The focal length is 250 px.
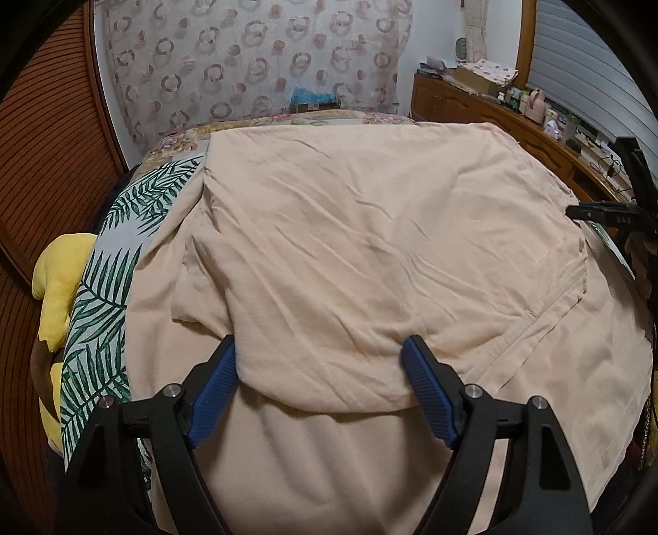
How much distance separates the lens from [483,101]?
3.506 feet

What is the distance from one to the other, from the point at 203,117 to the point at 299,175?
1.903m

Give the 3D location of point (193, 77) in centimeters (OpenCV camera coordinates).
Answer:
(-91.2, -141.1, 120.8)

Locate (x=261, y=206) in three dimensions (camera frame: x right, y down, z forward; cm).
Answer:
(-4.2, -4.9, 16.9)

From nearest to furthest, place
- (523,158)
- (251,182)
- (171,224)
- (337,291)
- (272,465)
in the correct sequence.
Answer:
(272,465)
(337,291)
(171,224)
(251,182)
(523,158)

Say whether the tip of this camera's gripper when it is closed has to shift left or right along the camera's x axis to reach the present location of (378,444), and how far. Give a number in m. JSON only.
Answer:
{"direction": "right", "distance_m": 0.024}

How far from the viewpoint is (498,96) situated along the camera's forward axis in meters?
1.065

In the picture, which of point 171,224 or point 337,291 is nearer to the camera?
point 337,291

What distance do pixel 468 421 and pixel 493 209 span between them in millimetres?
212

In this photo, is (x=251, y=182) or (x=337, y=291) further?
(x=251, y=182)

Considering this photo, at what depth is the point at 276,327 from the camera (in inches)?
4.56

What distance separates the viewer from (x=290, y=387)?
0.331 feet

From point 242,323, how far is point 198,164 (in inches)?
8.81

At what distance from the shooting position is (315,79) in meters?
1.476

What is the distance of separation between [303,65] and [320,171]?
73.52 inches

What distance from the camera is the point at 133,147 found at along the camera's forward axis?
4.652ft

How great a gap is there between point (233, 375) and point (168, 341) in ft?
0.145

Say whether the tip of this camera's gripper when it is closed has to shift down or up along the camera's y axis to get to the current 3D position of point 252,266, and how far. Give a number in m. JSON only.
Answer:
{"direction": "up", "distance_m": 0.041}

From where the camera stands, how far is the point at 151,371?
0.328 feet

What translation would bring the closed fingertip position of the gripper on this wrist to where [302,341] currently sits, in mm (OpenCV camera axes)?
(-9, -5, -16)

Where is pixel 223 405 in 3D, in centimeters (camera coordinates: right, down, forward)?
(-3.8, 5.0, 8.5)

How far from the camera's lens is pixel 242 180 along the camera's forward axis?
186 mm

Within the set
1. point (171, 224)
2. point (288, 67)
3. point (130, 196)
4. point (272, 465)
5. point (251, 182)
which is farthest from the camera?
point (288, 67)

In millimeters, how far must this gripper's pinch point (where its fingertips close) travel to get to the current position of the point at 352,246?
61

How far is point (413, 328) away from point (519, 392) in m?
0.077

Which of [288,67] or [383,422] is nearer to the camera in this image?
[383,422]

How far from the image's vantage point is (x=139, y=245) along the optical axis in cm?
16.7
